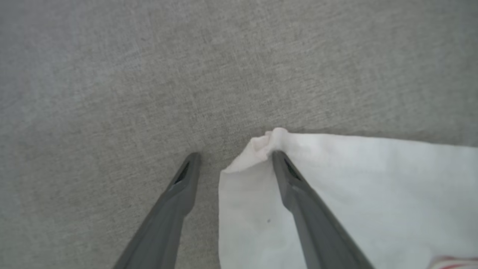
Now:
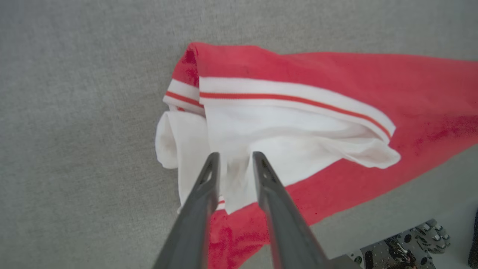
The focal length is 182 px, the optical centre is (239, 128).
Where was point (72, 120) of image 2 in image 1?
out of view
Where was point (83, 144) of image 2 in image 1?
out of view
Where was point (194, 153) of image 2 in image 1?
out of view
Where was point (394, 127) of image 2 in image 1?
out of view
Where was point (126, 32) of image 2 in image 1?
out of view
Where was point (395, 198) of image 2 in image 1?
out of view
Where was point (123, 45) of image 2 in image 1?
out of view
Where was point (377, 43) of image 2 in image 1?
out of view
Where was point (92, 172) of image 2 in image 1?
out of view
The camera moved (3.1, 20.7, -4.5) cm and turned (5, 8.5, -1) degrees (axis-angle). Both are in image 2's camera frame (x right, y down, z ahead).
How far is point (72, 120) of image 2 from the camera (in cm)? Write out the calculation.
Same point in image 1: out of view, so can't triangulate
Depth by eye: about 13.6 cm
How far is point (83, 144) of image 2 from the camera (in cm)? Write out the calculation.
Same point in image 1: out of view, so can't triangulate
Depth by eye: about 13.7 cm
